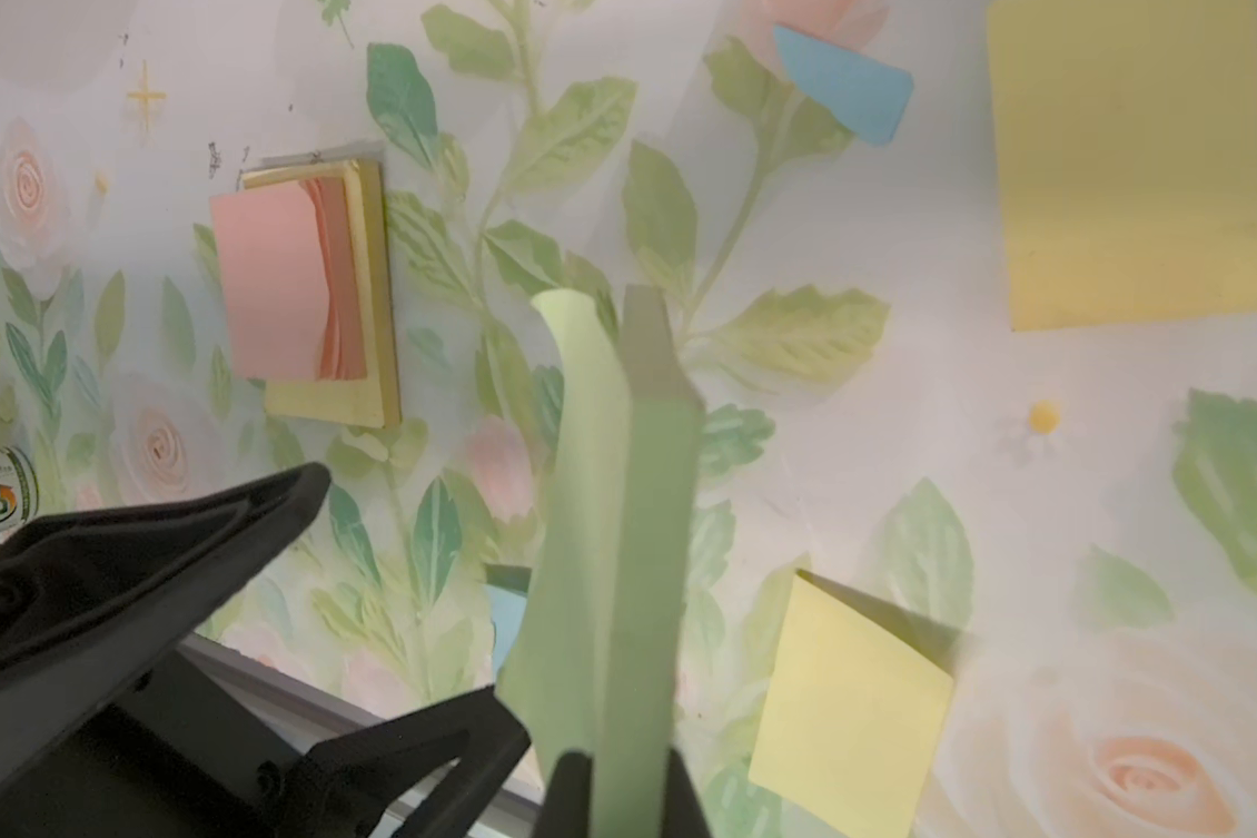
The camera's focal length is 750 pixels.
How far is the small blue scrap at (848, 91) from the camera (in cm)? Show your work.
Physical span ≈ 3.7 cm
Edges: (784, 67), (902, 113)
Span in the image = √((902 − 784)² + (113 − 67)²) = 127 px
Distance = focal length × physical span ÷ span in the image = 750 × 3.7 ÷ 127 = 21.9 cm
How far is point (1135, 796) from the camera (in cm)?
20.5
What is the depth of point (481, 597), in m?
0.315
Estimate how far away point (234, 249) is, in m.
0.330
